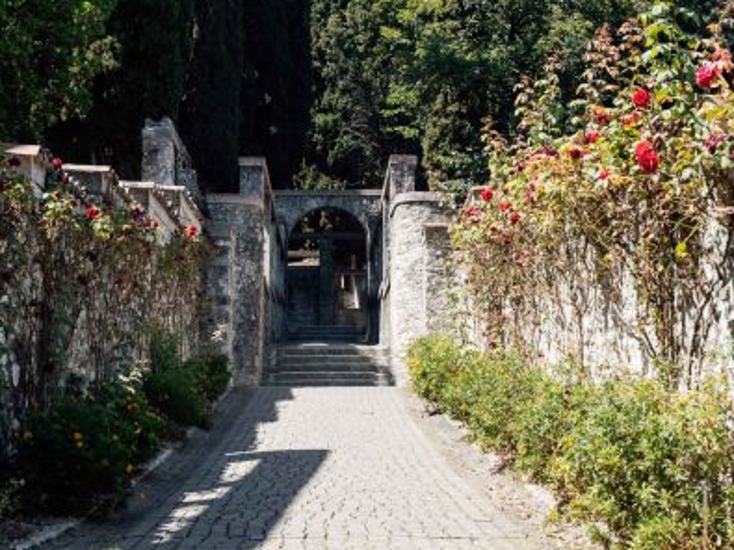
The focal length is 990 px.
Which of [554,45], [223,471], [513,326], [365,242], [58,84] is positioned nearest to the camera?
[223,471]

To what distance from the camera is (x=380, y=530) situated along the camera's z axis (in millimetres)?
6162

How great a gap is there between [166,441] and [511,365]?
133 inches

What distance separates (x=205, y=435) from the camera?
1055 cm

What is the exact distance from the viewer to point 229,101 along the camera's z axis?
2455 cm

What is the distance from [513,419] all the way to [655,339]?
6.20ft

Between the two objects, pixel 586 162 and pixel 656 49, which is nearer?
pixel 656 49

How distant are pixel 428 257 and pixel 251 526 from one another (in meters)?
10.1

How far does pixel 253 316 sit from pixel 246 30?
48.4 ft

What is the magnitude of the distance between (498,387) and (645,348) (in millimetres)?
2448

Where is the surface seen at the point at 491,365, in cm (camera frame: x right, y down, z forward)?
(125, 91, 1007)

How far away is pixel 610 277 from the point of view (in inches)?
275

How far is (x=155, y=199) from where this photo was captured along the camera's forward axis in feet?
38.7

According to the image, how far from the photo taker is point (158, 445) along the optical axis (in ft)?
28.0

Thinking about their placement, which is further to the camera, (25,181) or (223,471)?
(223,471)

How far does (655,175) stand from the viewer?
5877 millimetres

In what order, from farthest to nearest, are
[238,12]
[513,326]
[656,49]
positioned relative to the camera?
[238,12] → [513,326] → [656,49]

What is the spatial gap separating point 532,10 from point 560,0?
62 centimetres

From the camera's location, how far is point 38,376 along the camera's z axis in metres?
7.10

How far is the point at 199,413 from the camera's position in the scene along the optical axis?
10486mm

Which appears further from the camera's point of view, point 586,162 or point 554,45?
point 554,45

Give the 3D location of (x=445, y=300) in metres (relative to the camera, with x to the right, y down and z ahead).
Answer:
(1.24, 0.40, 15.84)

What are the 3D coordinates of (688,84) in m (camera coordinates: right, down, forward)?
(1.79, -1.06, 5.61)
